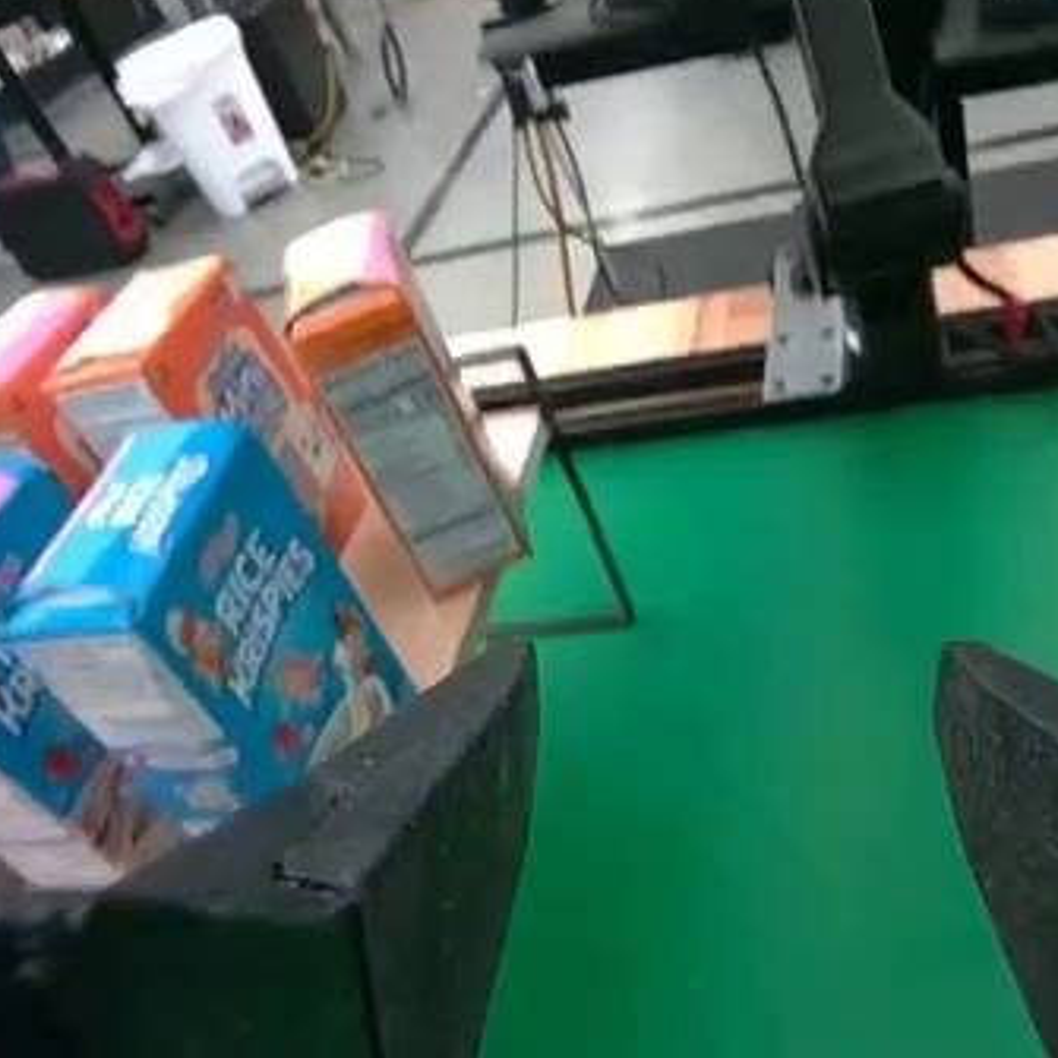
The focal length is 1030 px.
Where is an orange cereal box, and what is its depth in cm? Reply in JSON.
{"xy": [367, 348], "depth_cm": 32.6}
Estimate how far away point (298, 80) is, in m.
3.94
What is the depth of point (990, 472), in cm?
57.3
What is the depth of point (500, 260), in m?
2.93
